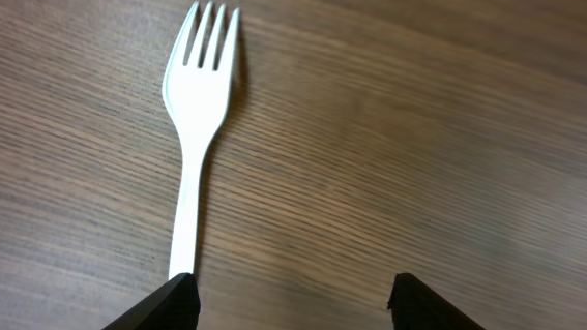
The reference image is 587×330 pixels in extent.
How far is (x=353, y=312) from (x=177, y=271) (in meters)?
0.091

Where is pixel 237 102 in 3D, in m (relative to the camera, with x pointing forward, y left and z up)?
(0.157, 0.026, 0.029)

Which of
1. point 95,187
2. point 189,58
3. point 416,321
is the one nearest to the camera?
point 416,321

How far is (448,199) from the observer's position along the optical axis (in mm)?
165

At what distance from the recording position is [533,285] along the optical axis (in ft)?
0.565

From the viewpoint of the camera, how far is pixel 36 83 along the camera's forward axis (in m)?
0.154

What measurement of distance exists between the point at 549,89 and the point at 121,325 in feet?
0.639

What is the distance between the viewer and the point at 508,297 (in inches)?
6.81

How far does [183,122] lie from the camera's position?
144 millimetres

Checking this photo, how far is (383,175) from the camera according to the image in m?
0.163

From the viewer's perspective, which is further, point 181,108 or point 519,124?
point 519,124

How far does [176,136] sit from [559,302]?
0.708ft

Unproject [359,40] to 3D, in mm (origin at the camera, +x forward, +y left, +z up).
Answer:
(154, -30, 57)

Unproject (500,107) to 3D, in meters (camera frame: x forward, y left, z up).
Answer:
(0.160, -0.100, 0.028)

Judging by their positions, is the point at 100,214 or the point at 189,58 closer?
the point at 189,58

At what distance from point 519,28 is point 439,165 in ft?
0.239

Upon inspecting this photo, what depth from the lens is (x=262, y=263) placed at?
16.7 centimetres

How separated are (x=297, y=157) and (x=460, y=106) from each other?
0.082 metres

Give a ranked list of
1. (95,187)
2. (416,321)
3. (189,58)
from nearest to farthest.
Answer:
1. (416,321)
2. (189,58)
3. (95,187)

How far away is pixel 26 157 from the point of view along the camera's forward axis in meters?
0.158

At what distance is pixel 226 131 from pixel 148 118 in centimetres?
3.6

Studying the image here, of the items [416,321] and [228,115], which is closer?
[416,321]

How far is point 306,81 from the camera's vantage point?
0.156 m
